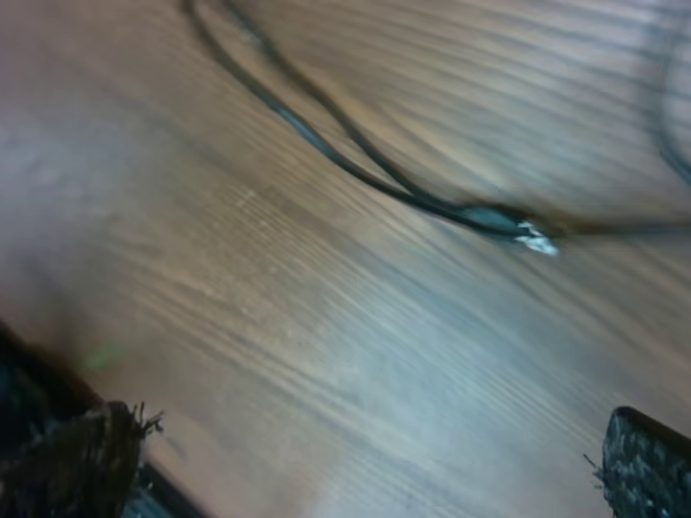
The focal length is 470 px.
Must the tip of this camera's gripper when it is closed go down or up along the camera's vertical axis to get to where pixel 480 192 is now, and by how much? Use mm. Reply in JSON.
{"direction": "up", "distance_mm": 66}

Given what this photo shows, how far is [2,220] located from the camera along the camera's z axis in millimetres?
455

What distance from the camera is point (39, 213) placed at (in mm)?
420

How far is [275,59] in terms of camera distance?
260mm

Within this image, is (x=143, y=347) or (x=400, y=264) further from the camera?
(x=143, y=347)

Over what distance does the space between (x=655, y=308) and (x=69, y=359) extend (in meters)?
0.478

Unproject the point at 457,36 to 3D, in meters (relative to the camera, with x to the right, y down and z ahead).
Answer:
(0.051, -0.101, 0.208)

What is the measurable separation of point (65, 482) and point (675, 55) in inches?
8.83

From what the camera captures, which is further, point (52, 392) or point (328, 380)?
point (52, 392)

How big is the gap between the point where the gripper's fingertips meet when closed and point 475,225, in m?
0.151

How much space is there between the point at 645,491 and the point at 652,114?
0.513ft

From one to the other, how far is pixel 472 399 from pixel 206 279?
195mm

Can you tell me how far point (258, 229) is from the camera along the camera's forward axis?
297 mm

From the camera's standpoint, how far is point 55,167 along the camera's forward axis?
0.391 m

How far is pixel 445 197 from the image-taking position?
22.9 centimetres

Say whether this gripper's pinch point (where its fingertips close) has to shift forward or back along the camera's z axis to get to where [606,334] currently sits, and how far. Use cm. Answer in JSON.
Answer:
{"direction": "forward", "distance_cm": 11.1}

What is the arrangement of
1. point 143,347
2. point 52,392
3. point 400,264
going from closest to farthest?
point 400,264, point 143,347, point 52,392

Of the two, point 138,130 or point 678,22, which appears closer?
point 678,22

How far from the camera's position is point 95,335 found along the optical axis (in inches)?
16.64

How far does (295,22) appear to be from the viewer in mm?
249

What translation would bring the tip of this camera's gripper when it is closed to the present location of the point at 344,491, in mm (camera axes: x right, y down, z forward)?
(-7, 123, 221)

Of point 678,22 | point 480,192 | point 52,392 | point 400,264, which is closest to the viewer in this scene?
point 678,22

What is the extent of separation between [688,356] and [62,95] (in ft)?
1.418

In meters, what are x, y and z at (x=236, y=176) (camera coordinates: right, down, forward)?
(-0.067, -0.051, 0.295)

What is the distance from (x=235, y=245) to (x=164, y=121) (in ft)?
0.310

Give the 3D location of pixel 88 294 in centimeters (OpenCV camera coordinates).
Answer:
(-21.7, 3.0, 41.2)

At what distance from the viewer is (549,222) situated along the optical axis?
0.679 ft
